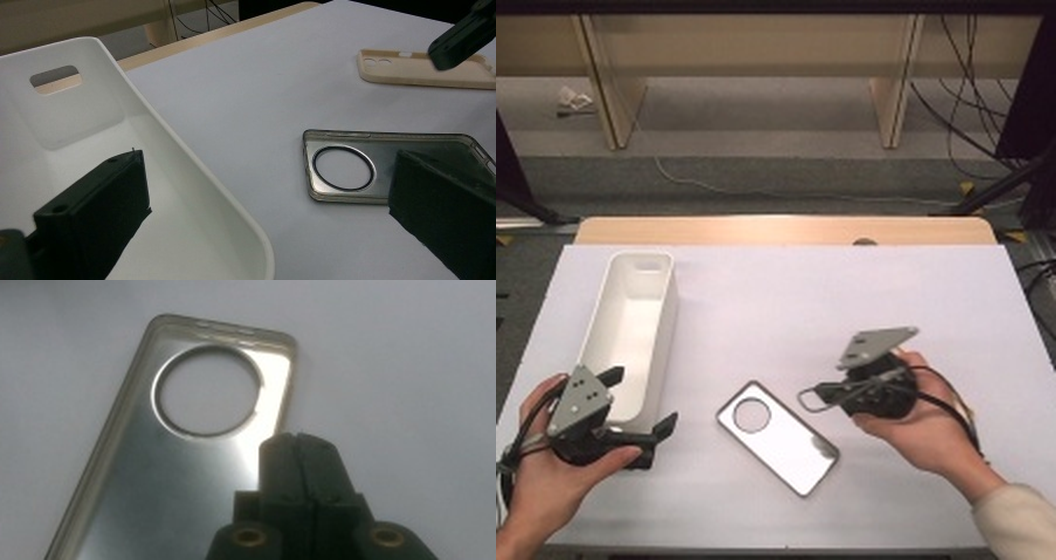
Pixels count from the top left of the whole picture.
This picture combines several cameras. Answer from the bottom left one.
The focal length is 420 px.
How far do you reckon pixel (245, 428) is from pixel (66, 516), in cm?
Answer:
9.1
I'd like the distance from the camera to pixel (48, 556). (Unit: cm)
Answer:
17.9
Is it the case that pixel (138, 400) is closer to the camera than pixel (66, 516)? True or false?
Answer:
False
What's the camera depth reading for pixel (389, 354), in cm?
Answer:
22.7
